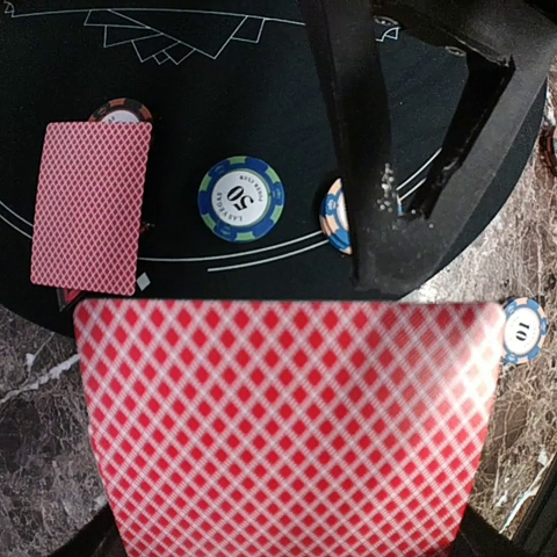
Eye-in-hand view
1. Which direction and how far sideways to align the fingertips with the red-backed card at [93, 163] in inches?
About 3.8 inches to the left.
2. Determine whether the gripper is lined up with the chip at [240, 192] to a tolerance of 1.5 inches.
no
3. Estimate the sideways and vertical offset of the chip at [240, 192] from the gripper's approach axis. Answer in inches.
Move the gripper 0.7 inches to the left and 2.0 inches up.
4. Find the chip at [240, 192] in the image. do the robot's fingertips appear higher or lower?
In the image, the robot's fingertips appear lower than the chip at [240, 192].
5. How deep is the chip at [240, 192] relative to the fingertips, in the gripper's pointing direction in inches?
4.7 inches or so.
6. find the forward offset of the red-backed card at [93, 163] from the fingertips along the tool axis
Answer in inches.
About 5.1 inches.
